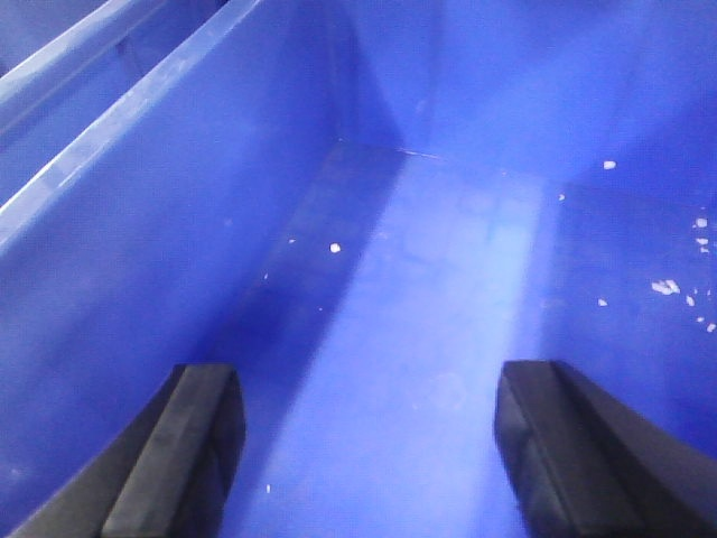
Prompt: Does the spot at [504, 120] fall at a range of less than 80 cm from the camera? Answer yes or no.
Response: Yes.

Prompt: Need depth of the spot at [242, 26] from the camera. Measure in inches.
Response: 12.6

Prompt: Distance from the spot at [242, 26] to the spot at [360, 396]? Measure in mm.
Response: 228

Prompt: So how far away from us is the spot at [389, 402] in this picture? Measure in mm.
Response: 334

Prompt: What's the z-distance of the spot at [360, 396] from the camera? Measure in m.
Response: 0.338

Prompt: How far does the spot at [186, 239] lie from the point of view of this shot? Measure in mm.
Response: 309

